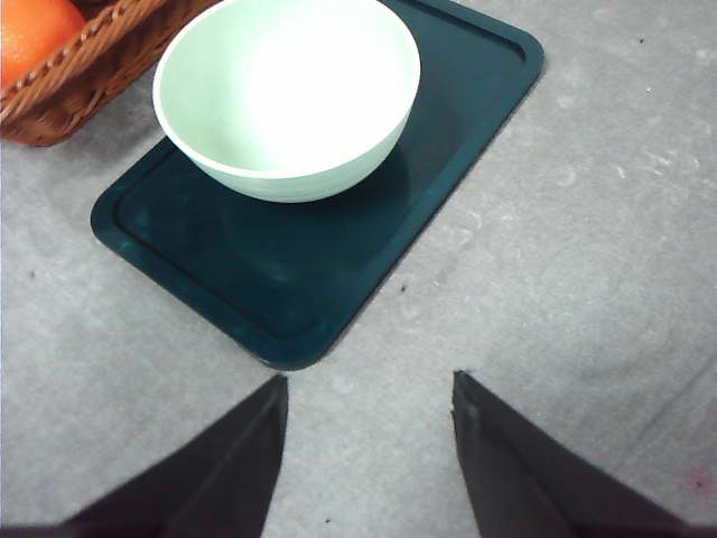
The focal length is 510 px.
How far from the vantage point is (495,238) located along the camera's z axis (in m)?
0.280

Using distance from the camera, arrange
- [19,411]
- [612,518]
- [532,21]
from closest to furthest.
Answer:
[612,518]
[19,411]
[532,21]

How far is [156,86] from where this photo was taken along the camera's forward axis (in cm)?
25.1

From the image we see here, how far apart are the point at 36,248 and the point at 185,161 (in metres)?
0.096

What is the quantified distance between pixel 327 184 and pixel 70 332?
0.157m

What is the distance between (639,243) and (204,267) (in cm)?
23.6

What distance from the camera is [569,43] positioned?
343 millimetres

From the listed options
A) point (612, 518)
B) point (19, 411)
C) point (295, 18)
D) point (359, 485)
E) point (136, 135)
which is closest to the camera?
point (612, 518)

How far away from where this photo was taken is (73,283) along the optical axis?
0.279 meters

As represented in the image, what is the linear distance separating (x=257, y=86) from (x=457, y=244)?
0.151 meters

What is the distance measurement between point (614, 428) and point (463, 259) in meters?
0.108

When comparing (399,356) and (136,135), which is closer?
(399,356)

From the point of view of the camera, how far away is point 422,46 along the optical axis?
0.343m

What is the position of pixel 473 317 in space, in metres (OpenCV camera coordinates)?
(0.054, 0.026, 0.261)

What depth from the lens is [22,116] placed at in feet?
0.917

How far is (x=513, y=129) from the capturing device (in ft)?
1.027

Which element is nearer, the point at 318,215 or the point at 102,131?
the point at 318,215

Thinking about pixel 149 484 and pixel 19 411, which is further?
pixel 19 411

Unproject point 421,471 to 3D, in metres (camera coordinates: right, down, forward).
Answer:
(0.024, 0.092, 0.230)

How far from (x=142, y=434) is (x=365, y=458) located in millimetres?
107

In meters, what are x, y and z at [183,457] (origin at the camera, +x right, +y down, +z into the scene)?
(-0.031, 0.032, 0.085)

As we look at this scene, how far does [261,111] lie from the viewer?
0.304 metres

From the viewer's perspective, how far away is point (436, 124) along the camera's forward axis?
0.312 meters
